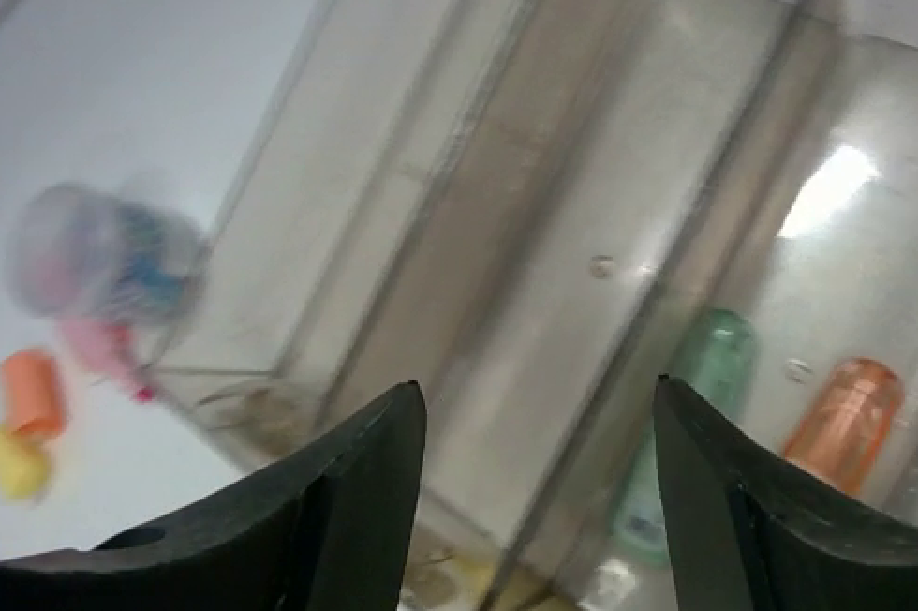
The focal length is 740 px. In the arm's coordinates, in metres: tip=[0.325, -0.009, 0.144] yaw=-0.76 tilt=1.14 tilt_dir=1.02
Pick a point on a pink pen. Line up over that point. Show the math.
Pink pen: at (100, 343)
Going straight down, the gripper lands at: (689, 423)
Gap right in the picture: about -0.280 m
Gap up in the picture: about 0.046 m
Picture right, in the arm's axes = (cos(yaw), sin(yaw)) = (cos(-0.76), sin(-0.76)) = (0.725, -0.689)
Picture up, in the arm's axes = (-sin(yaw), cos(yaw)) = (0.689, 0.725)
Move = gap right * picture right + gap up * picture up = -0.280 * (0.725, -0.689) + 0.046 * (0.689, 0.725) = (-0.171, 0.226) m
Goal = tip + move = (0.325, -0.009) + (-0.171, 0.226) = (0.154, 0.217) m
Distance to move = sqrt((-0.171)^2 + 0.226^2) = 0.283 m
Already lined up (within 0.02 m)? 0.283 >= 0.02, so no
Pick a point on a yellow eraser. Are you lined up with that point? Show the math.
Yellow eraser: at (12, 460)
Going straight down, the gripper lands at: (689, 423)
Gap right in the picture: about -0.331 m
Gap up in the picture: about -0.009 m
Picture right, in the arm's axes = (cos(yaw), sin(yaw)) = (cos(-0.76), sin(-0.76)) = (0.725, -0.689)
Picture up, in the arm's axes = (-sin(yaw), cos(yaw)) = (0.689, 0.725)
Move = gap right * picture right + gap up * picture up = -0.331 * (0.725, -0.689) + (-0.009) * (0.689, 0.725) = (-0.246, 0.222) m
Goal = tip + move = (0.325, -0.009) + (-0.246, 0.222) = (0.079, 0.213) m
Distance to move = sqrt((-0.246)^2 + 0.222^2) = 0.331 m
Lined up (within 0.02 m)? 0.331 >= 0.02, so no
